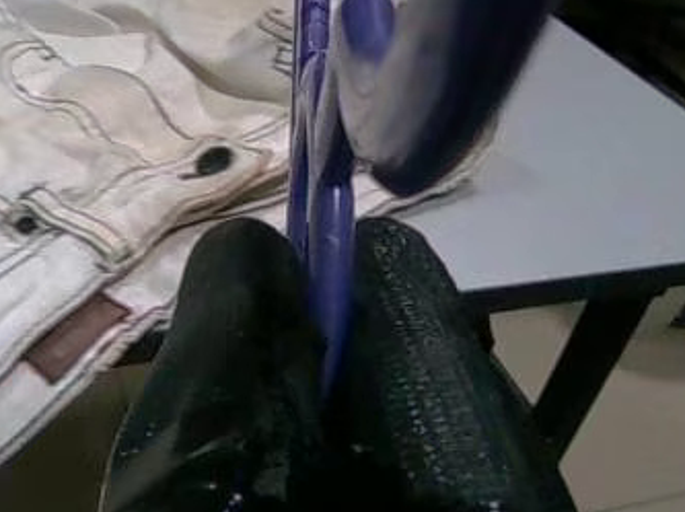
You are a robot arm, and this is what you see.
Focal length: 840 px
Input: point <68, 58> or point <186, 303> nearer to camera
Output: point <186, 303>
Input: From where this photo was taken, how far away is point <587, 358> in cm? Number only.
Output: 55.6
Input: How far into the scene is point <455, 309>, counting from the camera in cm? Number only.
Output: 7.7
